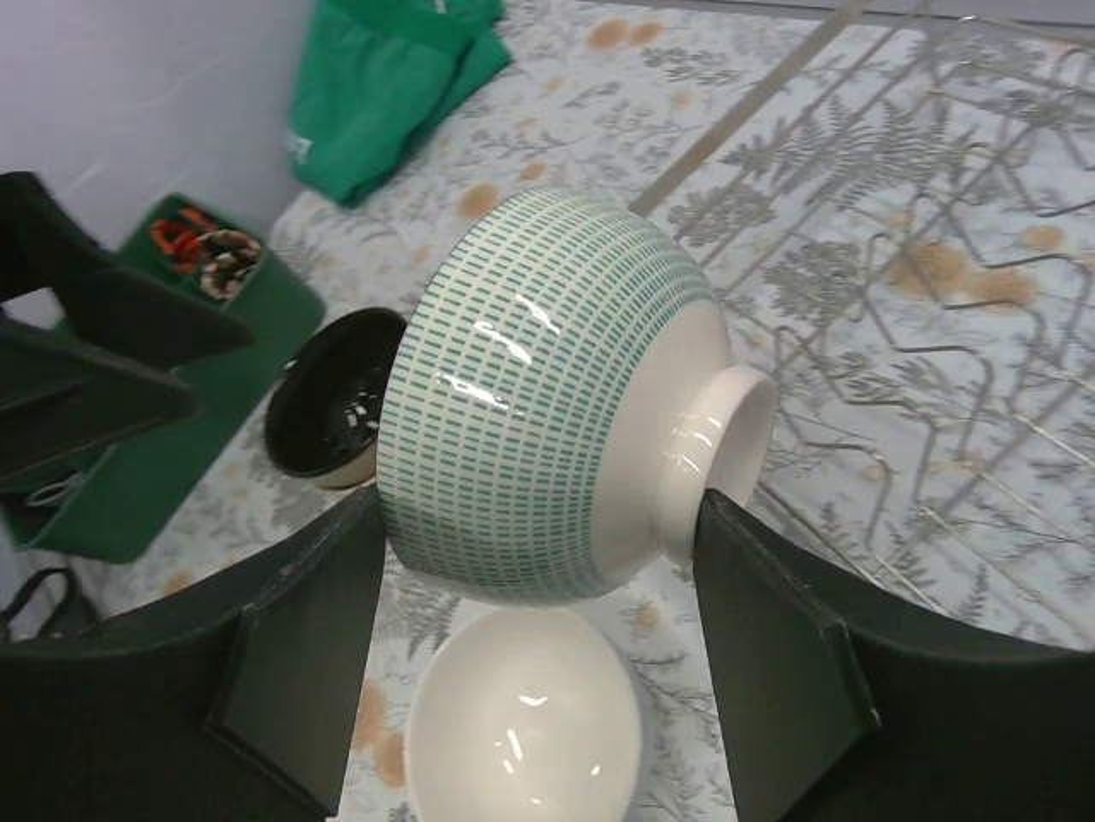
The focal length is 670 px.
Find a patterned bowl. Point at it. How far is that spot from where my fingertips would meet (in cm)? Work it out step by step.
Where the fingertips would meet: pixel (541, 505), depth ≈ 14.9 cm
Patterned bowl: pixel (568, 401), depth ≈ 12.7 cm
Forward = object depth - fingertip depth = 12.7 - 14.9 = -2.2 cm
Right of the fingertips ≈ 0.5 cm
Down from the fingertips ≈ -2.2 cm
Distance = √(forward² + right² + down²) = √((-2.2)² + 0.5² + (-2.2)²) = 3.2 cm
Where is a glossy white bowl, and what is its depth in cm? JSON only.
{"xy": [526, 718], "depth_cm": 34.9}
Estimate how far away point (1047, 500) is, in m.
0.307
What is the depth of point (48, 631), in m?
0.525
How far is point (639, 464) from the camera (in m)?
0.135
